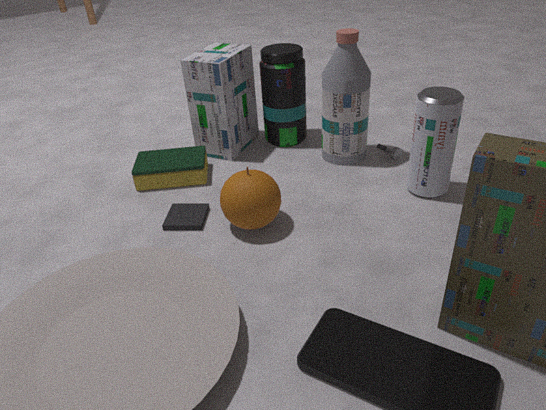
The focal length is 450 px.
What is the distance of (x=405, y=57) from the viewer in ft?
3.60

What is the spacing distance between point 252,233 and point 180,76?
668 millimetres

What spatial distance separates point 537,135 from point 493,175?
1.612 feet

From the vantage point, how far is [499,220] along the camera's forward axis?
1.075 ft

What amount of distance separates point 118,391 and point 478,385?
0.29 metres

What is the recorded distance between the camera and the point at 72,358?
15.93 inches

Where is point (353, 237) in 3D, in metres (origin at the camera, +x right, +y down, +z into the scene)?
(0.095, 0.038, 0.530)

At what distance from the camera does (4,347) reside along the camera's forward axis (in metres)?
0.41

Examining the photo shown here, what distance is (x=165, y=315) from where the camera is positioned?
0.44 metres

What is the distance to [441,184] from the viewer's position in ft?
1.88

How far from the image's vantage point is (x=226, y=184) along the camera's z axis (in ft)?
1.75

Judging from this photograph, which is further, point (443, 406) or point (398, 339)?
point (398, 339)

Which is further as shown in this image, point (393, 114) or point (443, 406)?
point (393, 114)

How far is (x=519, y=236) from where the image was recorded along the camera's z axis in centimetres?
32.6

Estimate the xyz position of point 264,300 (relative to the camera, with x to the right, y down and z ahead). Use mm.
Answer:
(-9, 96, 455)

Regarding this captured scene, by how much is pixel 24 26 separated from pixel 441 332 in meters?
1.89

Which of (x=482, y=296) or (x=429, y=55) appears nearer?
(x=482, y=296)
